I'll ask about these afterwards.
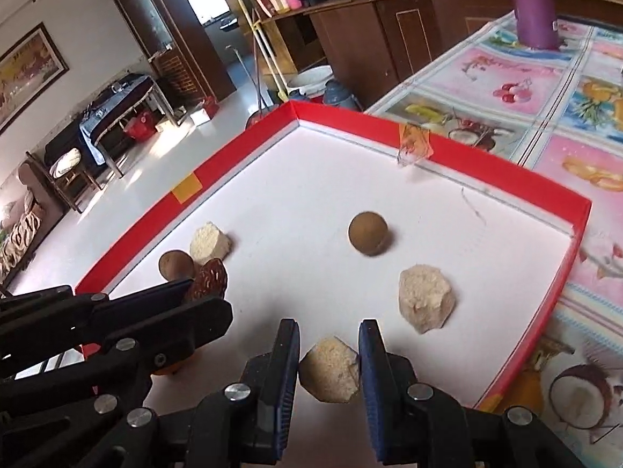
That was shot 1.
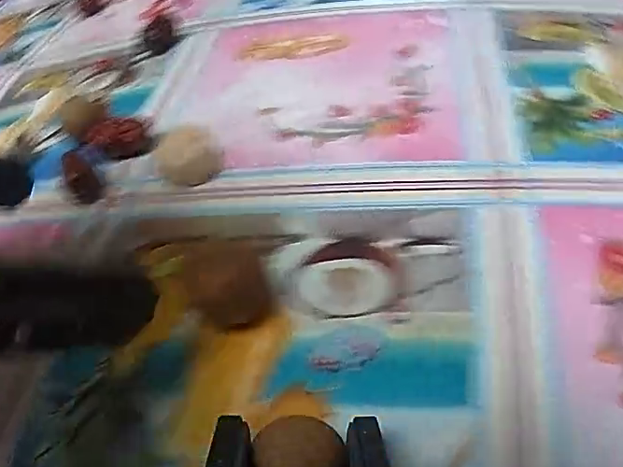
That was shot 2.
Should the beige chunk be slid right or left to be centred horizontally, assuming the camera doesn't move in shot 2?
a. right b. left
a
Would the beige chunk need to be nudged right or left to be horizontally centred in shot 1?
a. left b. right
a
